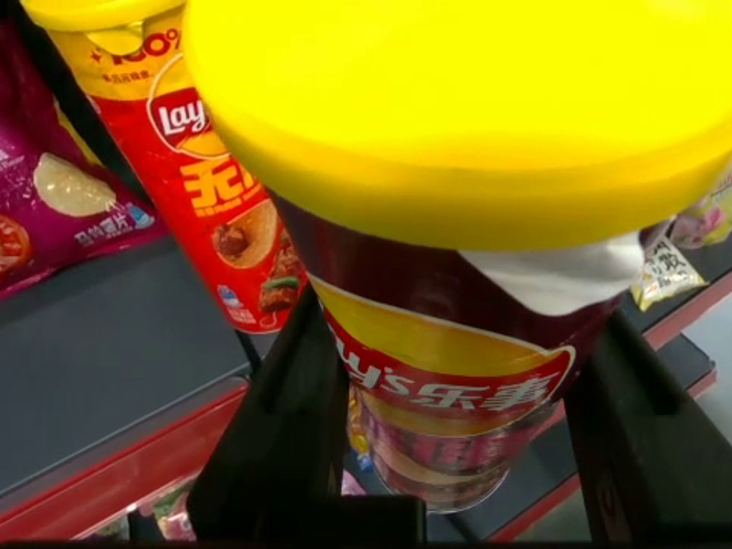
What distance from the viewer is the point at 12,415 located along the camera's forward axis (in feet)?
1.06

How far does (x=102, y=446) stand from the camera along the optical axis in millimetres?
296

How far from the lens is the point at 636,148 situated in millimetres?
41

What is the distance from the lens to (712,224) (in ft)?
2.60

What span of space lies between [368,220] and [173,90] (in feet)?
0.62

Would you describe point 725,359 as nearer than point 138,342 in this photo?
No

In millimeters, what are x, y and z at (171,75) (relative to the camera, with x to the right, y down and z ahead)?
(-75, -77, 200)

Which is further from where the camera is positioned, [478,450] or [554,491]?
[554,491]

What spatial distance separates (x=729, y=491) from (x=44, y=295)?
439mm

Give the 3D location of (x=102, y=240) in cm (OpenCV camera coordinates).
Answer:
(-19.8, -2.6, 39.5)

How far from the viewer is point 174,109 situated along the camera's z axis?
0.21 meters

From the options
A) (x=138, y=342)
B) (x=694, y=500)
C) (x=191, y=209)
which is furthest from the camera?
(x=138, y=342)

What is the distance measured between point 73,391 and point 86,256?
0.379 ft

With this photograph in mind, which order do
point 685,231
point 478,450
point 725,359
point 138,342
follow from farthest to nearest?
point 725,359, point 685,231, point 138,342, point 478,450

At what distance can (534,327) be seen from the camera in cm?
5.9

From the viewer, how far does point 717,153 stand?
41 millimetres

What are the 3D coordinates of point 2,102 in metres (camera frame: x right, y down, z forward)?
(-0.252, -0.120, 0.371)

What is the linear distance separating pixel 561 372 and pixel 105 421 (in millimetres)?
307

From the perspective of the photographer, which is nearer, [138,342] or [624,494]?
[624,494]

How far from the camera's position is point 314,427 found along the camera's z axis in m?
0.08

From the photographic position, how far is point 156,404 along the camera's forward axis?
0.31 metres

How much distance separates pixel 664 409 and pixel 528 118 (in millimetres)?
55

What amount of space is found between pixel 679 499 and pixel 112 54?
22.0cm
